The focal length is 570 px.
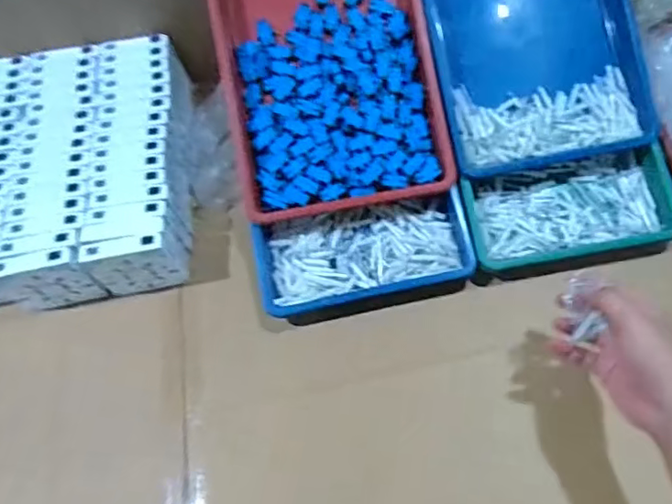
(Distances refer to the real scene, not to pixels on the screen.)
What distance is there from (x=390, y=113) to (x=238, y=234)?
23.4 cm

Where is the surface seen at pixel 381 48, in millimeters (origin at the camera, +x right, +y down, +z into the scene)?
(56, -241, 680)

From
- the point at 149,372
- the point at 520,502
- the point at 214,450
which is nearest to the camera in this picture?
the point at 520,502

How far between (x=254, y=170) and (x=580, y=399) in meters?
0.436

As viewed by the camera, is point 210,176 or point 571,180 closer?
point 571,180

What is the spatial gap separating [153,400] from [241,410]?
0.097 m

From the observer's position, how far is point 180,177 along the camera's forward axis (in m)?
0.750

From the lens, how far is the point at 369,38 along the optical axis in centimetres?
68.5

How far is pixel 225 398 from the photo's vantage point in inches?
24.76

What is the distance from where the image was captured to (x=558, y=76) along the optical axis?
0.679m

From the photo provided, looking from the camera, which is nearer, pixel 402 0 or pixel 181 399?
pixel 181 399

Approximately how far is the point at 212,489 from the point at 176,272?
0.248m

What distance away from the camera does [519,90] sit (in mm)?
680

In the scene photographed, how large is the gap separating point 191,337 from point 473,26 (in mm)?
510

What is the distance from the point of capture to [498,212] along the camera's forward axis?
25.87 inches

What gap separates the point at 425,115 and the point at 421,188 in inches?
3.50

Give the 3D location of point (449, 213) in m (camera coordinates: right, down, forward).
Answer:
(0.134, -0.046, 0.659)

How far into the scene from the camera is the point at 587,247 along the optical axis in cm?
62.9

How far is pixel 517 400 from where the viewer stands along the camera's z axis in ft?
1.885

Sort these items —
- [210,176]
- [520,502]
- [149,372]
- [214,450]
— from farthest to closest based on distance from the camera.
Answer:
[210,176] → [149,372] → [214,450] → [520,502]

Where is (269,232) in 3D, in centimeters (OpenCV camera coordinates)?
(-7.5, -2.3, 68.0)

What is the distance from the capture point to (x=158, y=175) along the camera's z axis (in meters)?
0.683

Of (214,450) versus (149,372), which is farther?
(149,372)
